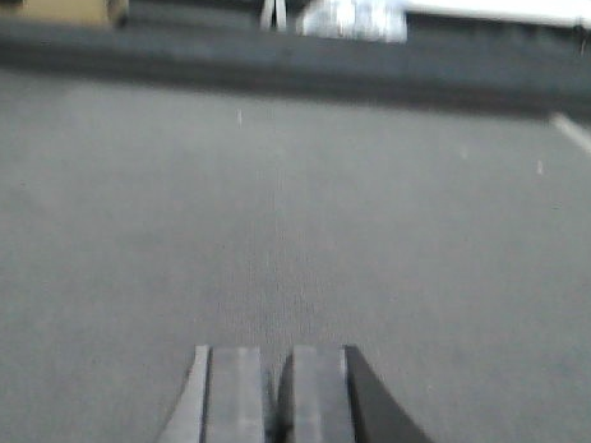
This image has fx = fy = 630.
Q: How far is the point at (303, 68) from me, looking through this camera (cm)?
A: Depth: 93.4 cm.
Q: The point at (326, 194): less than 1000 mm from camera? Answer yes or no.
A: Yes.
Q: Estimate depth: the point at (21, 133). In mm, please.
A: Roughly 738 mm from the viewpoint.
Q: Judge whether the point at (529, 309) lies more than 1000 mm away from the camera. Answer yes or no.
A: No.
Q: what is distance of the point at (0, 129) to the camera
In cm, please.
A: Approximately 73.8 cm.
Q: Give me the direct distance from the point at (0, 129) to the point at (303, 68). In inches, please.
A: Somewhere around 16.7 in.
